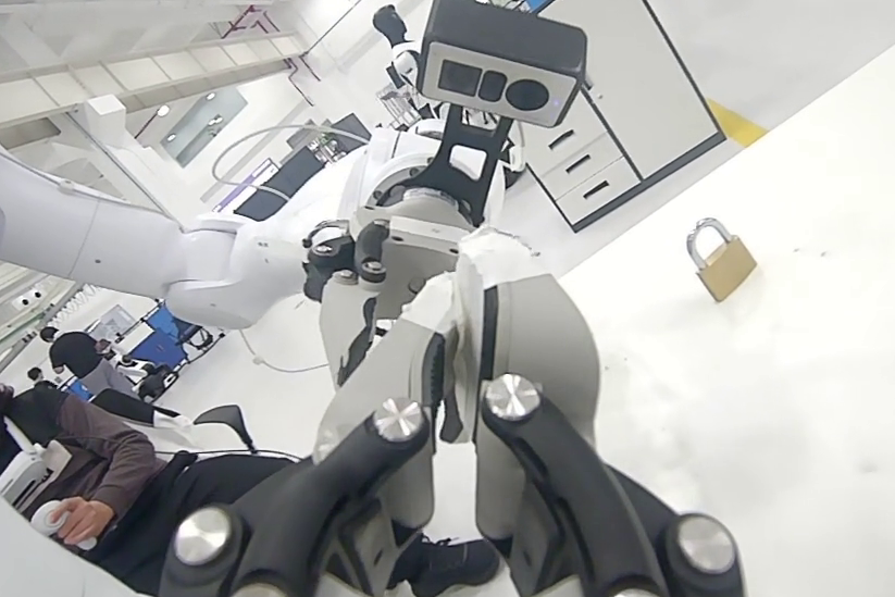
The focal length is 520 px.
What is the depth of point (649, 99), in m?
2.059
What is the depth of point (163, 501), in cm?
113.1
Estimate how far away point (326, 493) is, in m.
0.074
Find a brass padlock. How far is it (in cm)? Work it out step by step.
Position in the image: (728, 268)
Edge pixels: (697, 271), (740, 239)
Apparent size = sqrt((740 - 697)**2 + (271 - 239)**2) = 54 px
True size ~ 4.2 cm
Depth = focal length * true size / apparent size = 520 * 4.2 / 54 = 40.4 cm
